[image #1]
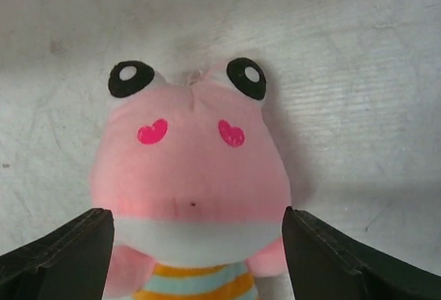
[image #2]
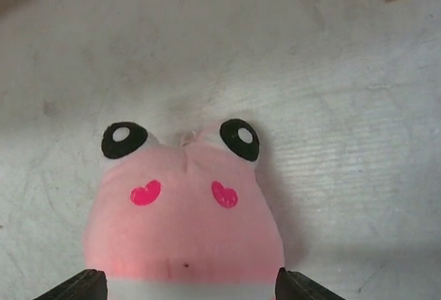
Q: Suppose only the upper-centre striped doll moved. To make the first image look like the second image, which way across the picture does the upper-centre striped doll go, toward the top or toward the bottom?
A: toward the bottom
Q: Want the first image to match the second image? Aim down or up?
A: up
